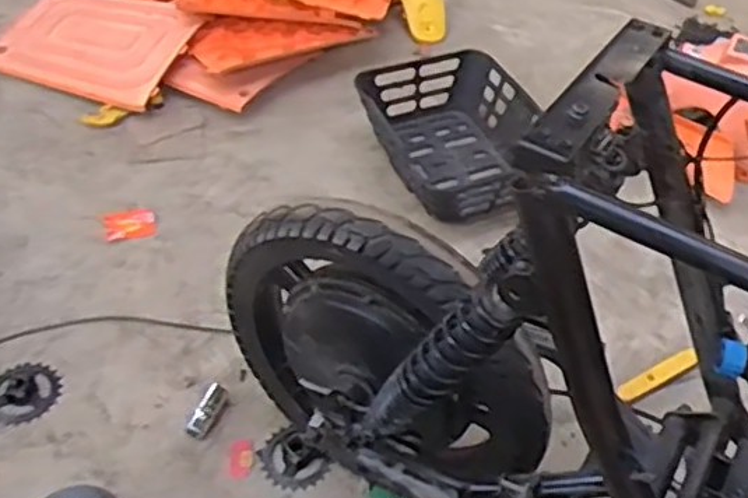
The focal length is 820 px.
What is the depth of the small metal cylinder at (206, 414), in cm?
102.5
